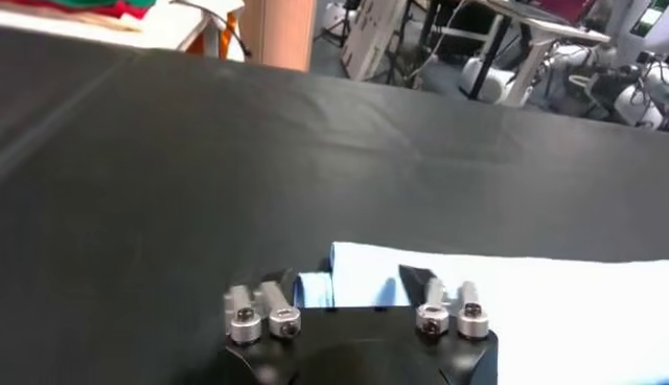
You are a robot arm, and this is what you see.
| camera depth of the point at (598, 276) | 0.27 meters |
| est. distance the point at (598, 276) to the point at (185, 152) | 0.37 meters |
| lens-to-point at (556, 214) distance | 0.35 meters |
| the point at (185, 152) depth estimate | 0.32 meters |
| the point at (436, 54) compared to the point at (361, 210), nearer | The point at (361, 210) |
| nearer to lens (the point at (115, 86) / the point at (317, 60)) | The point at (115, 86) |
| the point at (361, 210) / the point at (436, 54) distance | 3.82 meters |
